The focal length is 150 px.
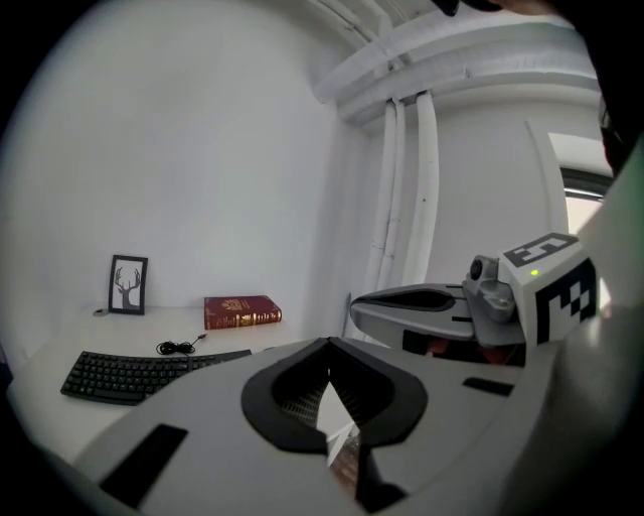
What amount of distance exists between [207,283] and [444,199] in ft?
3.512

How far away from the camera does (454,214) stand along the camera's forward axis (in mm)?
520

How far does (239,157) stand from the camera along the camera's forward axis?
1.698ft

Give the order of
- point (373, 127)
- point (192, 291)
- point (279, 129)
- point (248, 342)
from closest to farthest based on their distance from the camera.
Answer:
point (248, 342) → point (192, 291) → point (279, 129) → point (373, 127)

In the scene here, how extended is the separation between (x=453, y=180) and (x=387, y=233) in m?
0.402

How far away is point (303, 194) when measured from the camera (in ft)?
2.385

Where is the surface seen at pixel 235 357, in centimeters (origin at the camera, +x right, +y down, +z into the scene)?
(-20.7, 23.1, 29.3)

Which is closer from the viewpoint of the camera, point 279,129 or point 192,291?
point 192,291

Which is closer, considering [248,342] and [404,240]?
[248,342]

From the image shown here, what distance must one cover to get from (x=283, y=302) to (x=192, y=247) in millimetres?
479

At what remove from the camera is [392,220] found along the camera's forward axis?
1.966 feet

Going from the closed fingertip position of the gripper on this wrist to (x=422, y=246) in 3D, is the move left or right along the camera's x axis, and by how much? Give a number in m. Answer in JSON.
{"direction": "right", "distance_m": 0.352}

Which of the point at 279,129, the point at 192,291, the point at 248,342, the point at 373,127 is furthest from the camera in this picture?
the point at 373,127

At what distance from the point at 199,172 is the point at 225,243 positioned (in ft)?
0.981

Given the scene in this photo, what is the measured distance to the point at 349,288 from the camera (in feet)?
3.345

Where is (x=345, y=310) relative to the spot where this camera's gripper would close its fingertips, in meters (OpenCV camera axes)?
(0.147, 0.309, 0.919)

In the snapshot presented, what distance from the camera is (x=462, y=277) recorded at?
492mm

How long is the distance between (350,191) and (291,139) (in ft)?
1.539

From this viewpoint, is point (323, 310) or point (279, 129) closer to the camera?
point (279, 129)

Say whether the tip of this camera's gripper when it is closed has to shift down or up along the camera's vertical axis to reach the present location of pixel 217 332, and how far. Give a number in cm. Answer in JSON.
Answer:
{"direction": "down", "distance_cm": 17.5}

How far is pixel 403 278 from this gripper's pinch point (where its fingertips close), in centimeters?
53.2

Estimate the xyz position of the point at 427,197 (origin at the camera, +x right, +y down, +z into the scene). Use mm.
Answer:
(388, -234, 482)

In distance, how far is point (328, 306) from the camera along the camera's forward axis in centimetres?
93.7

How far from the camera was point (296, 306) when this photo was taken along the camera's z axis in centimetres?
79.3

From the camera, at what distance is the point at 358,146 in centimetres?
91.1

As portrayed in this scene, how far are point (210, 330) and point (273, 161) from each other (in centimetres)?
71.6

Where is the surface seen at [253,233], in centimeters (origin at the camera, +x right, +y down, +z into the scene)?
(-30.2, -11.2, 61.1)
